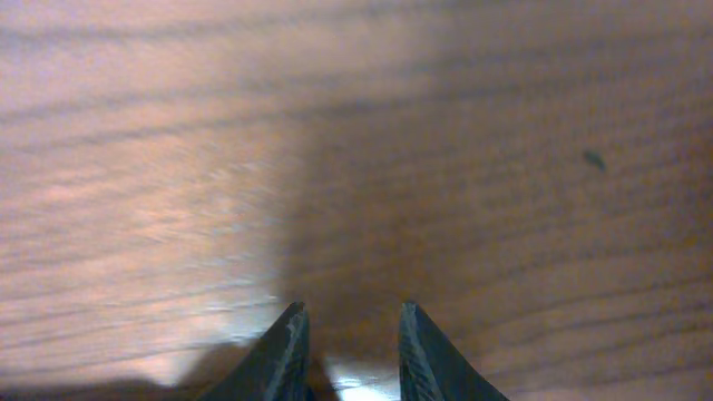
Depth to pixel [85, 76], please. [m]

I'd estimate 0.115 meters.

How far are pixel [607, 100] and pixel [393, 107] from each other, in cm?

They're about 5.9 centimeters apart.

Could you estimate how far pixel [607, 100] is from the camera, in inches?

3.9 inches or so.

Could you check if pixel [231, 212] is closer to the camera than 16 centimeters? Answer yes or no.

yes

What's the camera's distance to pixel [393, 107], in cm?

Somewhere near 10.5 centimeters.

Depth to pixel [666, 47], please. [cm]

Around 9.9 centimeters.

